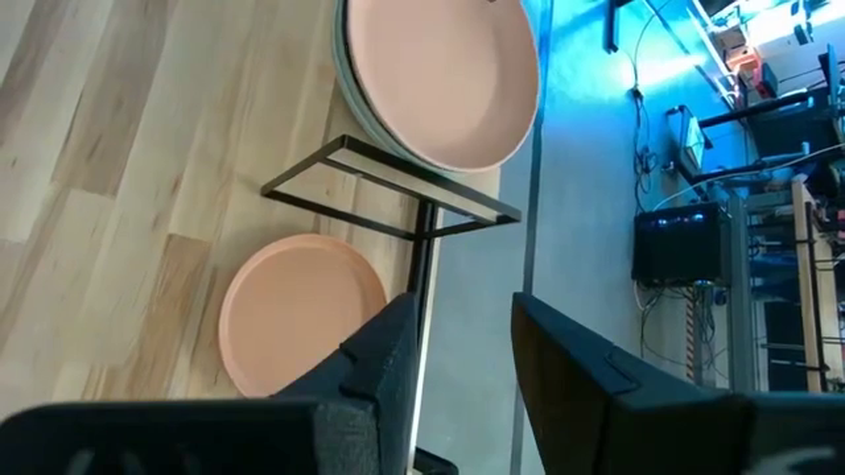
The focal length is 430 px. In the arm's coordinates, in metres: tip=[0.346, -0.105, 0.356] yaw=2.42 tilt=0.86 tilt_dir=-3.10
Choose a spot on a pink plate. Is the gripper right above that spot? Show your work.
Pink plate: pixel (441, 52)
Where the gripper would land: (184, 316)
Offset right in the image ≈ 0.147 m
Offset up in the image ≈ 0.232 m
Image right, in the arm's axes = (cos(yaw), sin(yaw)) = (cos(2.42), sin(2.42)) = (-0.751, 0.661)
Image up, in the arm's axes = (-sin(yaw), cos(yaw)) = (-0.661, -0.751)
Move = offset right × image right + offset up × image up = 0.147 × (-0.751, 0.661) + 0.232 × (-0.661, -0.751) = (-0.264, -0.077) m
Target = tip + move = (0.346, -0.105) + (-0.264, -0.077) = (0.082, -0.182) m
Length of the move = √((-0.264)² + (-0.077)²) = 0.275 m
Lined up (within 0.02 m)? 0.275 ≥ 0.02, so no
